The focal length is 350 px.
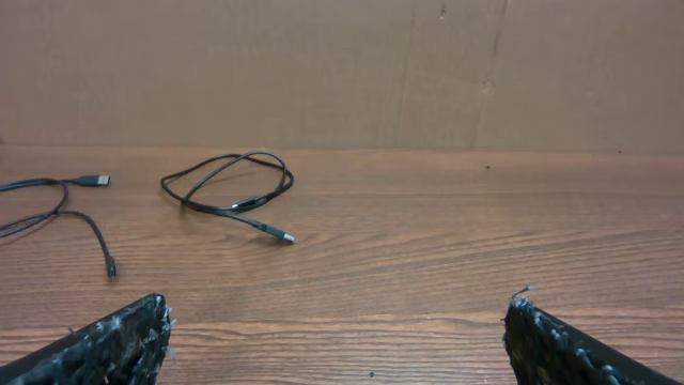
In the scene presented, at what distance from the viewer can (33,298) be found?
30.2cm

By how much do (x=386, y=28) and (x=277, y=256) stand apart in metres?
0.391

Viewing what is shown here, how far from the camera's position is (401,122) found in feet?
2.015

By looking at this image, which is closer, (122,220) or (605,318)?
(605,318)

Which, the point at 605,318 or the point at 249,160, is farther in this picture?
the point at 249,160

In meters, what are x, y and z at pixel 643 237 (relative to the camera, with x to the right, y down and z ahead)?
(0.374, 0.056, 0.427)

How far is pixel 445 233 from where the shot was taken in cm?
41.6

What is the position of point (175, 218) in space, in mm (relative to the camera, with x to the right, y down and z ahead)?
(-202, 31, 416)

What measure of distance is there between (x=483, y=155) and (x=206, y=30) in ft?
1.660

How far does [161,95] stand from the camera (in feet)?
1.838

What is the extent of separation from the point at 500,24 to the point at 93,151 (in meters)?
0.695

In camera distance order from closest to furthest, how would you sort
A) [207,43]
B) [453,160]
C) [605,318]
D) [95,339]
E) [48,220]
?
[95,339], [605,318], [48,220], [207,43], [453,160]

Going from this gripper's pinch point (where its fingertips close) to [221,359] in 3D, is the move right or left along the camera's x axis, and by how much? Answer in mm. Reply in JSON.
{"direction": "left", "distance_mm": 91}

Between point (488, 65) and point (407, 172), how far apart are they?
0.231 m

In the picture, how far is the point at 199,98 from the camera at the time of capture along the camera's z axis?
56.8 cm

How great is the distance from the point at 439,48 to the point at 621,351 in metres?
0.463

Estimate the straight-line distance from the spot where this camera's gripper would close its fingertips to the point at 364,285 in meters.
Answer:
0.248

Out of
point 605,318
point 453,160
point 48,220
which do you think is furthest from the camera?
point 453,160

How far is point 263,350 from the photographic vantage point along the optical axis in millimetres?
270

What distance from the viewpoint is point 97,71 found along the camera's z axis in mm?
536

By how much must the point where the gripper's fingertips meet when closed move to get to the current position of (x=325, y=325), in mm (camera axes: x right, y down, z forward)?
(-14, 78, 198)

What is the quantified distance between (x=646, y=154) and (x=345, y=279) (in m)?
0.692

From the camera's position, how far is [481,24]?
547 millimetres

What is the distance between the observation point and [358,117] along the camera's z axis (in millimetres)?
603

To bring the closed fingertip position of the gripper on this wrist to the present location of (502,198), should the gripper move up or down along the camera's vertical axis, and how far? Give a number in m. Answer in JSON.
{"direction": "up", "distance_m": 0.026}

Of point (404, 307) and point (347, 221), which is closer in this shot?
point (404, 307)

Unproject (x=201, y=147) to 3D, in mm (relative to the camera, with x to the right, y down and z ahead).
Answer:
(-247, -80, 604)
